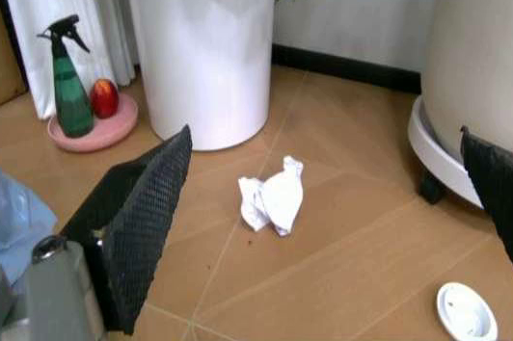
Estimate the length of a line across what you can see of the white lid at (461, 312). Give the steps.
Physical size: about 9.1 cm
Edge pixels: (438, 312), (491, 312)
Apparent size = 491 - 438 = 53 px
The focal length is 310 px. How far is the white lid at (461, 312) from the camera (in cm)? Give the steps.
Distance from the camera = focal length * physical size / apparent size = 310 * 9.1 / 53 = 53.2 cm
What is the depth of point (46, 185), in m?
0.688
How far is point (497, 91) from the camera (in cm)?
55.8
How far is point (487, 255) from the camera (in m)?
0.628
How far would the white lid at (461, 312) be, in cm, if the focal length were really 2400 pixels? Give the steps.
Distance from the camera = focal length * physical size / apparent size = 2400 * 9.1 / 53 = 412.1 cm
